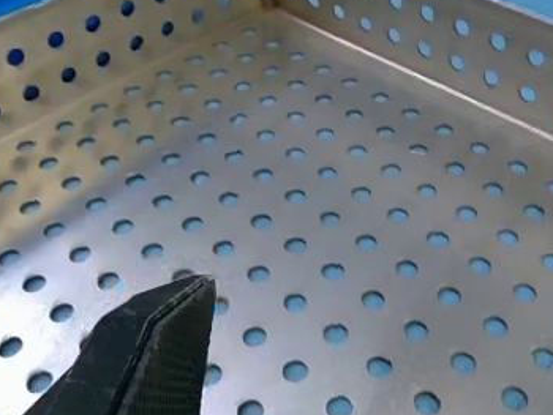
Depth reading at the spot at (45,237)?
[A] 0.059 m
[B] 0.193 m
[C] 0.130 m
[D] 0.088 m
B
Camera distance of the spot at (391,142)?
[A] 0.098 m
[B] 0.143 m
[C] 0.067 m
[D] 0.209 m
D
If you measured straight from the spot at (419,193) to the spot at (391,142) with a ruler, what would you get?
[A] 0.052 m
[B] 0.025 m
B
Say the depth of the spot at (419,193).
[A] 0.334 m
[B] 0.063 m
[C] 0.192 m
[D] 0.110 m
C
